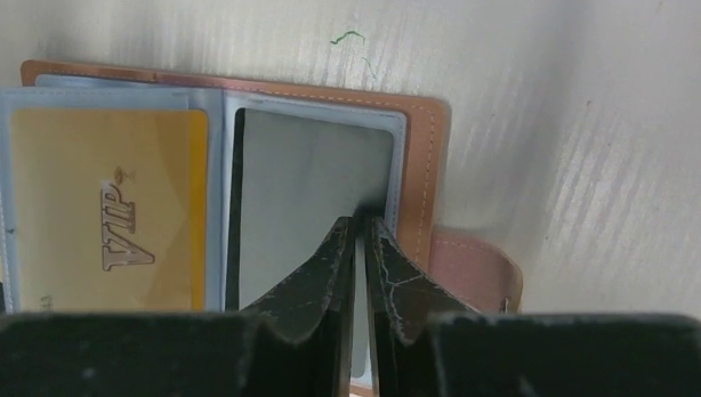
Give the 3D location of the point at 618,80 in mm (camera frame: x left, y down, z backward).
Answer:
(-73, -32, -130)

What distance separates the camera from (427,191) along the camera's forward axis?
15.1cm

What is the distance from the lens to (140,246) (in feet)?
0.509

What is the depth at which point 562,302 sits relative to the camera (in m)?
0.151

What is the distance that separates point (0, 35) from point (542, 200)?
0.697 feet

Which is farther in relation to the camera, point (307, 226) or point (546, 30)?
point (307, 226)

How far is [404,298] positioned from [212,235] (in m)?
0.103

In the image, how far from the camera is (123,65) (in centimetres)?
18.0

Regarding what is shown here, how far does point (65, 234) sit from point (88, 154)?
23 mm

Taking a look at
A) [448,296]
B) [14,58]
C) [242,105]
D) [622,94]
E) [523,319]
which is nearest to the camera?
[523,319]

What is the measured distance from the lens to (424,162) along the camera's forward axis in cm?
14.9

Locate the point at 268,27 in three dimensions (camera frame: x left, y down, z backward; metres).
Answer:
(0.026, -0.055, -0.158)

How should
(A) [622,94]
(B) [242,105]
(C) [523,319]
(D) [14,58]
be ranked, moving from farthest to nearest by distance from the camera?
(D) [14,58]
(B) [242,105]
(A) [622,94]
(C) [523,319]

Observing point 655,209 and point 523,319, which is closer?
point 523,319

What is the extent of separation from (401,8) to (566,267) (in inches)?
3.62

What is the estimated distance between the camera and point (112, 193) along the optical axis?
0.477 feet

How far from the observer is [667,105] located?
5.03 inches

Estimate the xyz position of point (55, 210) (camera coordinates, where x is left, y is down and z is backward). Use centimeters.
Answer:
(8.0, 0.3, -13.5)

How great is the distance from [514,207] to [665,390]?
121 mm

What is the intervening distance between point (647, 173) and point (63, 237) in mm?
163

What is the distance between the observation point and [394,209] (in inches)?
6.07

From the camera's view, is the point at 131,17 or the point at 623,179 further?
the point at 131,17

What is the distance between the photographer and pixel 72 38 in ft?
0.603
